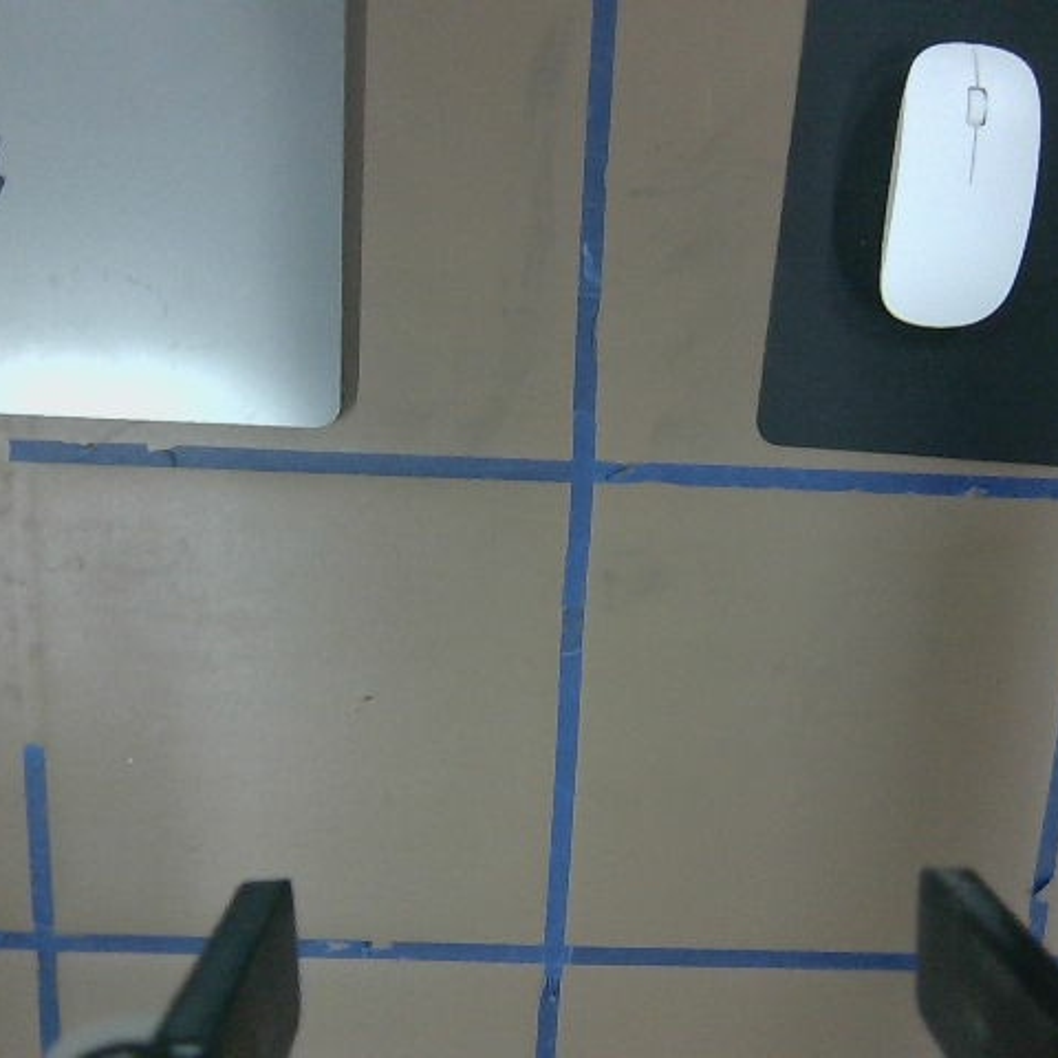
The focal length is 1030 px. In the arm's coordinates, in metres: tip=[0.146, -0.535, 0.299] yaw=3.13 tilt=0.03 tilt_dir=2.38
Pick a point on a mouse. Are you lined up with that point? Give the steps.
Mouse: at (964, 181)
Going straight down, the gripper lands at: (536, 567)
Gap right in the image ≈ 0.175 m
Gap up in the image ≈ 0.158 m
Image right, in the arm's axes = (cos(yaw), sin(yaw)) = (cos(3.13), sin(3.13)) = (-1.000, 0.012)
Image up, in the arm's axes = (-sin(yaw), cos(yaw)) = (-0.012, -1.000)
Move = gap right * image right + gap up * image up = 0.175 * (-1.000, 0.012) + 0.158 * (-0.012, -1.000) = (-0.177, -0.156) m
New position = tip + move = (0.146, -0.535) + (-0.177, -0.156) = (-0.031, -0.691) m
Distance to move = sqrt((-0.177)^2 + (-0.156)^2) = 0.236 m
Lined up (within 0.02 m)? 0.236 >= 0.02, so no
